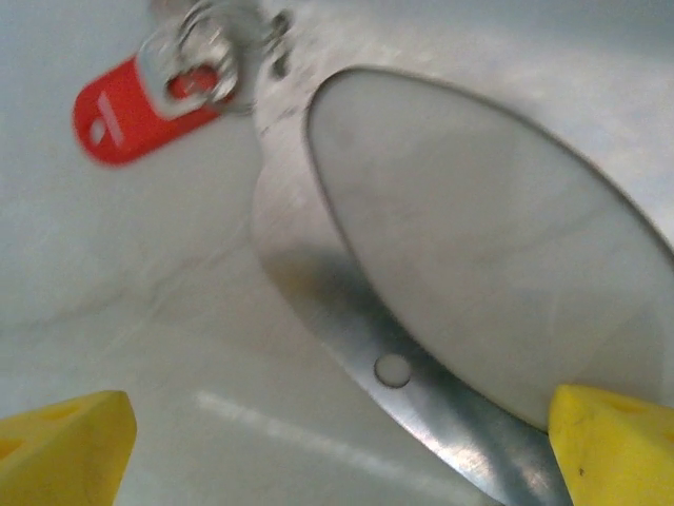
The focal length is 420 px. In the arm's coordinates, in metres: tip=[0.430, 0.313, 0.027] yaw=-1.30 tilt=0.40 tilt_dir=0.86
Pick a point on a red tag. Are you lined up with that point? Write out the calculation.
Red tag: pixel (132, 111)
Going straight down, the gripper lands at: (348, 388)
Offset right in the image ~ -0.055 m
Offset up in the image ~ 0.069 m
Image right, in the arm's axes = (cos(yaw), sin(yaw)) = (cos(-1.30), sin(-1.30)) = (0.267, -0.964)
Image up, in the arm's axes = (-sin(yaw), cos(yaw)) = (0.964, 0.267)
Move = offset right * image right + offset up * image up = -0.055 * (0.267, -0.964) + 0.069 * (0.964, 0.267) = (0.052, 0.071) m
Goal = tip + move = (0.430, 0.313) + (0.052, 0.071) = (0.482, 0.384) m
Distance to move = sqrt(0.052**2 + 0.071**2) = 0.088 m
Lined up (within 0.02 m)? 0.088 >= 0.02, so no
